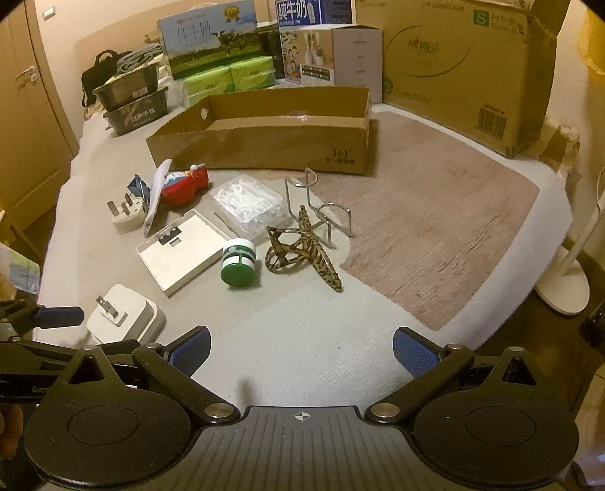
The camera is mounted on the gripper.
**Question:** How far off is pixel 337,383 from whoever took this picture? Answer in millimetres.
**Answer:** around 185 mm

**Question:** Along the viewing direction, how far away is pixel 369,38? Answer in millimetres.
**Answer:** around 429 mm

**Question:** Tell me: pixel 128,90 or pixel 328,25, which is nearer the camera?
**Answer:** pixel 328,25

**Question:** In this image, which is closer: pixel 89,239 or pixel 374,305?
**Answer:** pixel 374,305

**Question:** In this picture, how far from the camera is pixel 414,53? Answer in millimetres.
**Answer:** around 404 mm

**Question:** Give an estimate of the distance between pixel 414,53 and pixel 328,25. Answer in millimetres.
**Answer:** around 186 mm

